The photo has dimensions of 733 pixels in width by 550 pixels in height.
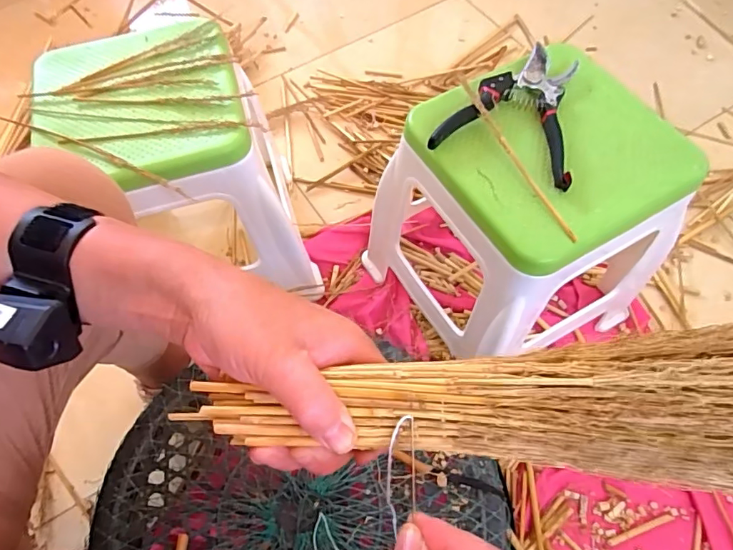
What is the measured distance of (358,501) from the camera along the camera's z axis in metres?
0.451

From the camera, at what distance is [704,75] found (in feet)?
3.329

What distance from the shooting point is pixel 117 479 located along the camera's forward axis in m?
0.453

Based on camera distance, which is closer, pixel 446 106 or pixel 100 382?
pixel 446 106

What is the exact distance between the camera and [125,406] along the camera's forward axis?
0.731m

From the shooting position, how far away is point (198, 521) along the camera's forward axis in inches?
17.44

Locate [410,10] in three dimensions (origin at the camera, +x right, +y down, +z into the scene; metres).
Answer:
(0.100, -0.603, 1.159)

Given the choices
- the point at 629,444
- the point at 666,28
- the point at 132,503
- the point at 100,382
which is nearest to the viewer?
the point at 629,444

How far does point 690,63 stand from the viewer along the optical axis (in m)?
1.040

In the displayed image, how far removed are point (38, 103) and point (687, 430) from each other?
0.696 meters

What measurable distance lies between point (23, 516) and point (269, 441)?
1.079 feet

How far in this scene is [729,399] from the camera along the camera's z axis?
0.181m

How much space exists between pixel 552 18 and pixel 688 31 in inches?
10.93

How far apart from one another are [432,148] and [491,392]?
356mm

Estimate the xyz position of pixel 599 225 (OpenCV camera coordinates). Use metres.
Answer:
(0.219, -0.046, 0.469)

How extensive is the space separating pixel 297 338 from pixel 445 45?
40.29 inches

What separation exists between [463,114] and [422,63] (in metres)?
0.593

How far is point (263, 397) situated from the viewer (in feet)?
0.766

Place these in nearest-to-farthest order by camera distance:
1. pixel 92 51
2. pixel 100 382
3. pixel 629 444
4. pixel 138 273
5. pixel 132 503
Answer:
pixel 629 444 < pixel 138 273 < pixel 132 503 < pixel 92 51 < pixel 100 382

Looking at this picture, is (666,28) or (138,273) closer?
(138,273)

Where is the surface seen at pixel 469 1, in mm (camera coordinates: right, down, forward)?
(235, -620, 1158)

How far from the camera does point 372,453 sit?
237mm
